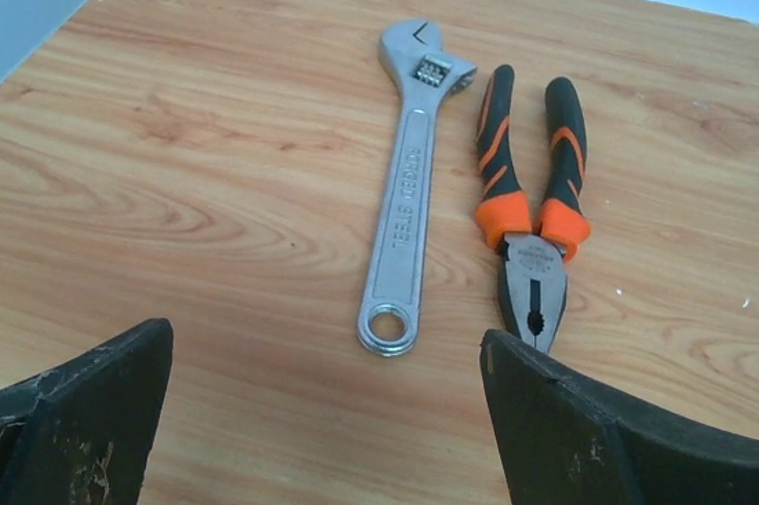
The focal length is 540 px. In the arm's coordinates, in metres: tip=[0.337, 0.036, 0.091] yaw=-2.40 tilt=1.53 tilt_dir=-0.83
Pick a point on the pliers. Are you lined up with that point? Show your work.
Pliers: pixel (533, 252)
Where the gripper would land if lowered straight down: (315, 437)
Gap right in the image ~ 0.098 m
Gap up in the image ~ 0.086 m
Image right, in the arm's axes = (cos(yaw), sin(yaw)) = (cos(-2.40), sin(-2.40)) = (-0.737, -0.675)
Image up, in the arm's axes = (-sin(yaw), cos(yaw)) = (0.675, -0.737)
Move = gap right * image right + gap up * image up = 0.098 * (-0.737, -0.675) + 0.086 * (0.675, -0.737) = (-0.014, -0.130) m
Goal = tip + move = (0.337, 0.036) + (-0.014, -0.130) = (0.323, -0.094) m
Length of the move = sqrt((-0.014)**2 + (-0.130)**2) = 0.131 m
Lined up (within 0.02 m)? 0.131 >= 0.02, so no
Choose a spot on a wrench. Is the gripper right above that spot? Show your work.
Wrench: pixel (415, 59)
Where the gripper would land if lowered straight down: (315, 437)
Gap right in the image ~ 0.053 m
Gap up in the image ~ 0.237 m
Image right, in the arm's axes = (cos(yaw), sin(yaw)) = (cos(-2.40), sin(-2.40)) = (-0.737, -0.675)
Image up, in the arm's axes = (-sin(yaw), cos(yaw)) = (0.675, -0.737)
Move = gap right * image right + gap up * image up = 0.053 * (-0.737, -0.675) + 0.237 * (0.675, -0.737) = (0.121, -0.210) m
Goal = tip + move = (0.337, 0.036) + (0.121, -0.210) = (0.458, -0.174) m
Length of the move = sqrt(0.121**2 + (-0.210)**2) = 0.242 m
Lined up (within 0.02 m)? 0.242 >= 0.02, so no
